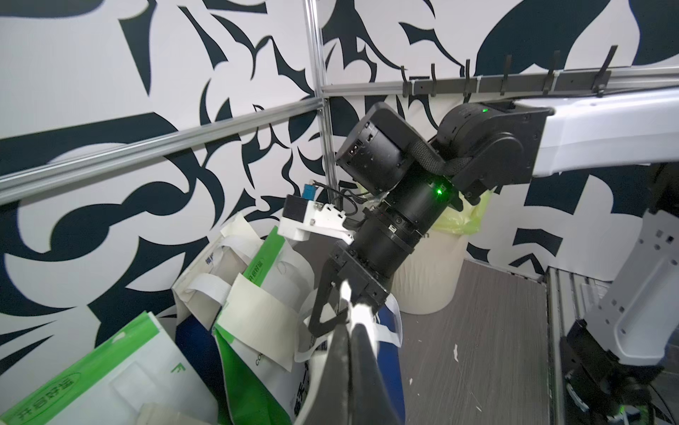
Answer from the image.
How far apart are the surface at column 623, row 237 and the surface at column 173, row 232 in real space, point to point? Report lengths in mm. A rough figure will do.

1027 mm

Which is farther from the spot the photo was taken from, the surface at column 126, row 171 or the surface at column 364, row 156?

the surface at column 126, row 171

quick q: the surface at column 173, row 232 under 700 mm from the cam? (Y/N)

Y

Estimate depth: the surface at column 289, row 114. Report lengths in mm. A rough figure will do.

719 mm

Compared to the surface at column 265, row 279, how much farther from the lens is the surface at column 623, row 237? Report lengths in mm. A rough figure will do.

175 mm

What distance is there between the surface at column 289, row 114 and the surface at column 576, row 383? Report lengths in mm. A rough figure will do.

832 mm

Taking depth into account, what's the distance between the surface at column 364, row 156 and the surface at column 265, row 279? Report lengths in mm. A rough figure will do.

257 mm

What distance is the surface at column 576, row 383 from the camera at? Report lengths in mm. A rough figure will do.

391 mm

